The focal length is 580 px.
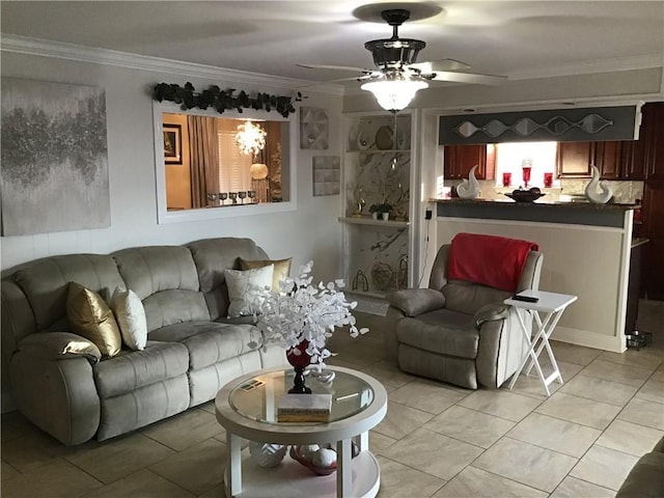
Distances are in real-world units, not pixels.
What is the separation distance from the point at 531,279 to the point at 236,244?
2395 mm

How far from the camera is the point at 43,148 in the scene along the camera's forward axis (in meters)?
3.84

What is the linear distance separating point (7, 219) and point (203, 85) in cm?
192

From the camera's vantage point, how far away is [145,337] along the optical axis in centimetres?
370

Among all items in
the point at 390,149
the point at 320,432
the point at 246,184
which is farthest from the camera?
the point at 246,184

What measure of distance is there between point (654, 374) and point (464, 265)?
1.65m

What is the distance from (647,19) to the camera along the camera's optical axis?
123 inches

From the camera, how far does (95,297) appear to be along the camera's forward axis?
11.8ft

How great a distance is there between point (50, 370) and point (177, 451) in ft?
2.78

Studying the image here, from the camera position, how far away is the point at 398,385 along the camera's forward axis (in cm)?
429

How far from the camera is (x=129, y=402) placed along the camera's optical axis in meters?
3.39

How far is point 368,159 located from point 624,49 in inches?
115

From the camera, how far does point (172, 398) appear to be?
3.61m

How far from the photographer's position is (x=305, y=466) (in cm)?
290

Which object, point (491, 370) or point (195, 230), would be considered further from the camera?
point (195, 230)

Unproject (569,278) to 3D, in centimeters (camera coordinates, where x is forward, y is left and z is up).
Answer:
(516, -210, -26)

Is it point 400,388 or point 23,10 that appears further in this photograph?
point 400,388

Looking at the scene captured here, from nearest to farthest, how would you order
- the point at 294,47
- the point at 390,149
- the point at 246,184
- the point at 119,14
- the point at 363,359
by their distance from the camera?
the point at 119,14, the point at 294,47, the point at 363,359, the point at 390,149, the point at 246,184

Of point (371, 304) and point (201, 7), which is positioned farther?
point (371, 304)

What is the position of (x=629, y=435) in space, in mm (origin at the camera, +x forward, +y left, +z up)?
(3488, -1779, -1114)

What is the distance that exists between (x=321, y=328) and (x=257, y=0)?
63.1 inches

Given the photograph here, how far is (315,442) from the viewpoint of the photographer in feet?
8.43

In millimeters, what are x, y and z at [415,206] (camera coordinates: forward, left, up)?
(5836, -836, 421)
